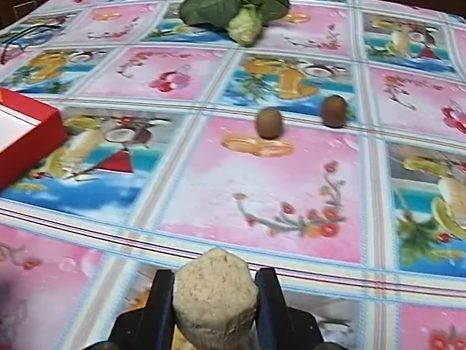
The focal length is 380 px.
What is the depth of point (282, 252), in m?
0.207
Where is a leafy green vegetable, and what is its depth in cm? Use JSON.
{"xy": [234, 4], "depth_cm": 41.4}
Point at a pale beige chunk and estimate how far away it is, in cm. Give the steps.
Pixel: (214, 304)
Edge pixels: (172, 300), (257, 300)
Size in the image = 257 - 172 = 85 px
Real size ≈ 2.3 cm
Depth = focal length × real size / size in the image = 380 × 2.3 / 85 = 10.3 cm
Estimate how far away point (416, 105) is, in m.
0.324
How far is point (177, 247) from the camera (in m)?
0.213
